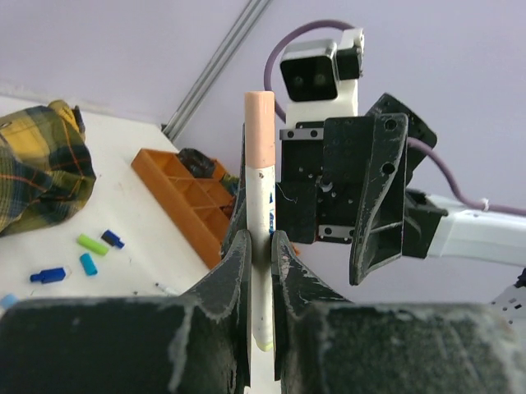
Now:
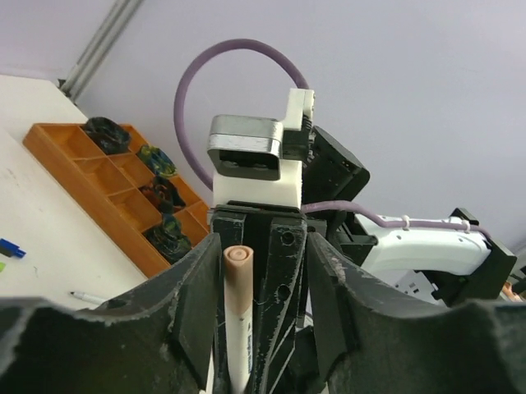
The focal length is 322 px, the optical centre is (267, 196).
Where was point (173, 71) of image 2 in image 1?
hidden
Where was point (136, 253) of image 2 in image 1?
[214, 261]
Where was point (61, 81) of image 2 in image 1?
[163, 126]
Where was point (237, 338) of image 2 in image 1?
moved
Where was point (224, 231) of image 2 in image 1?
moved
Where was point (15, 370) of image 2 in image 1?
on the gripper
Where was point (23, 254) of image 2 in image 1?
[122, 245]
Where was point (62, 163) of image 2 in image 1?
[159, 180]
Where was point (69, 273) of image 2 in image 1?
[155, 268]
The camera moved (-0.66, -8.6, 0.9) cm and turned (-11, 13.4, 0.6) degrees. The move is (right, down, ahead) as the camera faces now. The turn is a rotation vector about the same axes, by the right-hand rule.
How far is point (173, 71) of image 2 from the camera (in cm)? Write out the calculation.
Match in image 1: hidden, so can't triangulate
Depth ≈ 75.7 cm
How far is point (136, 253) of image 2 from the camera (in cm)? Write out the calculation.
Match in image 1: (214, 261)
Lens distortion: small
With the camera's turn undone = (214, 261) rotated by (11, -13.4, -0.6) degrees = (134, 201)
Shift in y = 201 - 253 = -52 px
Pixels from centre = 201 - 196 = 5 px
Depth = (focal length · move down - pixels from centre · move ahead) / shift = (322 · (-8.6) - 5 · 0.9) / (-52) = (-2769.2 - 4.5) / (-52) = -2773.7 / (-52) = 53.3 cm
